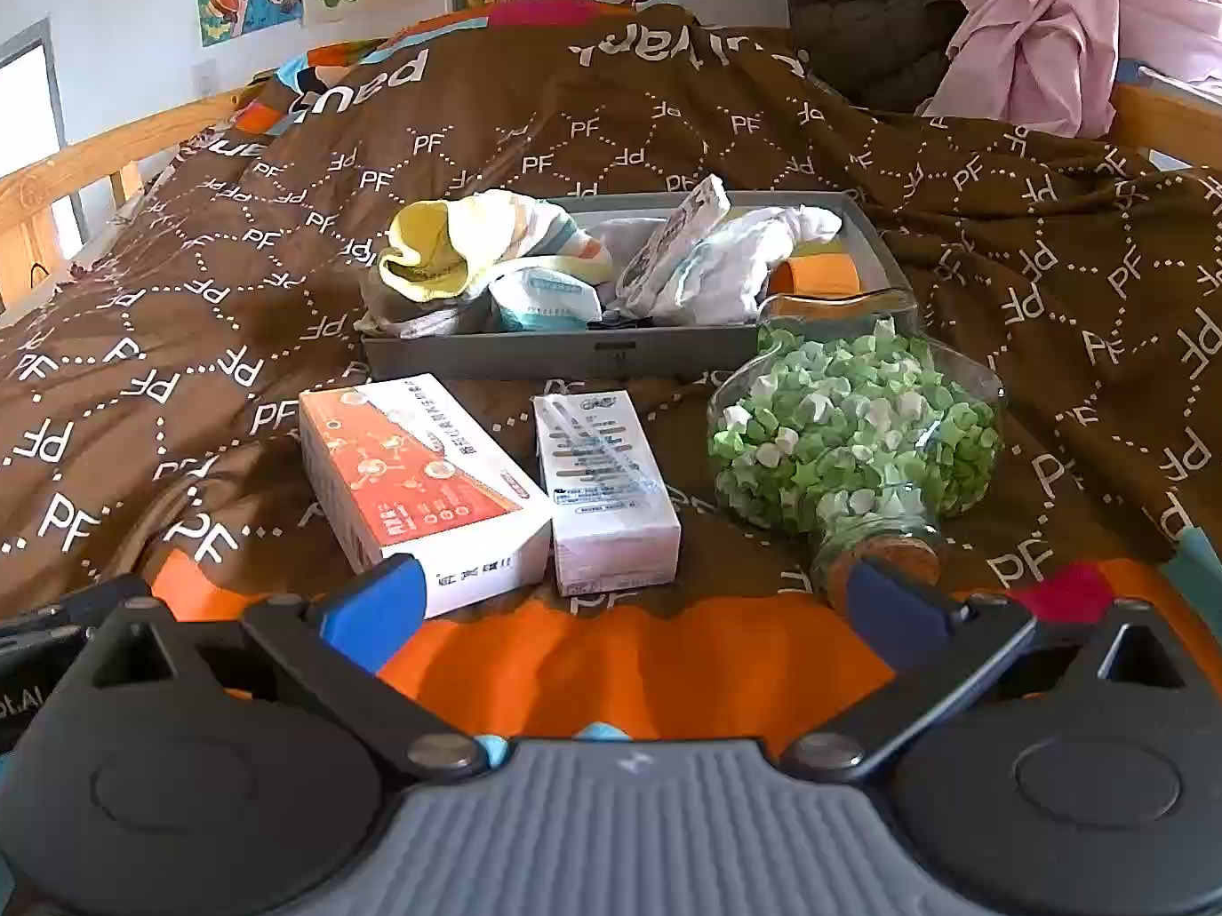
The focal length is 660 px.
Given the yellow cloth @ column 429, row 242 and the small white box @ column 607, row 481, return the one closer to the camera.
The small white box.
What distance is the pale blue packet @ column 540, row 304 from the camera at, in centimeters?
Around 39.8 centimeters.
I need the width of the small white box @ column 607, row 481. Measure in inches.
Around 2.0 inches.
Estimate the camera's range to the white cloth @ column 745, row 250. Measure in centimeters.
Around 36.2 centimeters.
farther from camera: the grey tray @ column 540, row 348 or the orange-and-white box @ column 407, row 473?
The grey tray.
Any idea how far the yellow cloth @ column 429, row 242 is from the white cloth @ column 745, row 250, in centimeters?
Around 18.4 centimeters.
